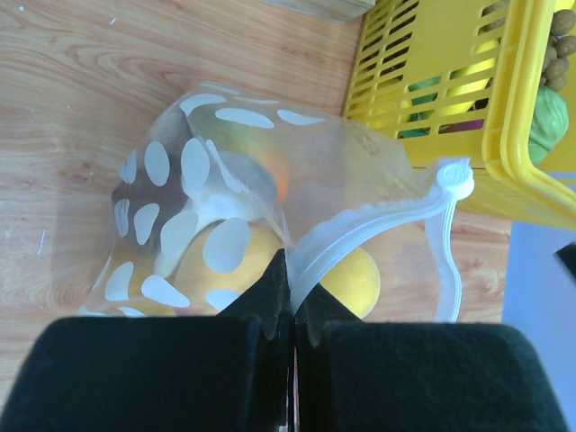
The depth of the surface at (115, 84) is 30.8 centimeters.
Seen from the camera, the surface at (492, 173) lies at a depth of 23.0 centimeters.
The z-distance from the camera to the surface at (436, 328) is 3.5 centimeters.
When the surface at (388, 80) and the surface at (106, 27) are compared by camera distance, the farther is the surface at (388, 80).
Of the surface at (490, 42) and the surface at (129, 85), the shallower in depth is the surface at (490, 42).
Between the surface at (115, 84) and the surface at (106, 27), the distance is 4.8 centimeters.
